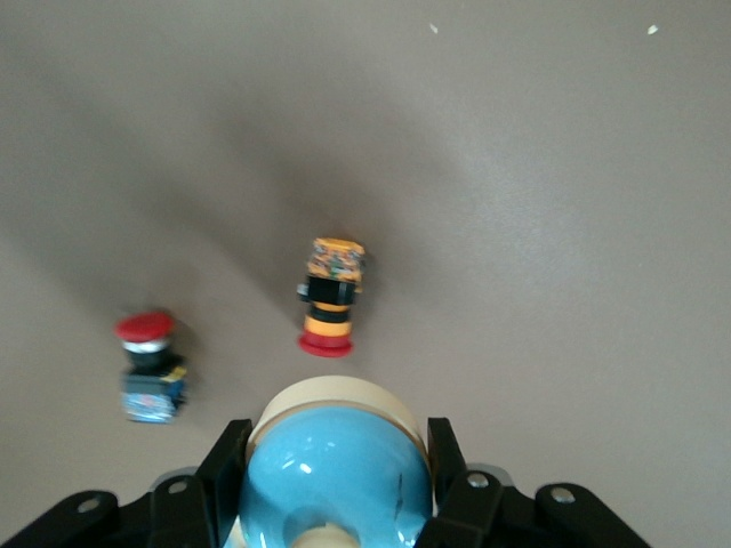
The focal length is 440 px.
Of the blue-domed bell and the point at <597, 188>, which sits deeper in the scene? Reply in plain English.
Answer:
Comparing the point at <597, 188> and the blue-domed bell, the more distant object is the point at <597, 188>.
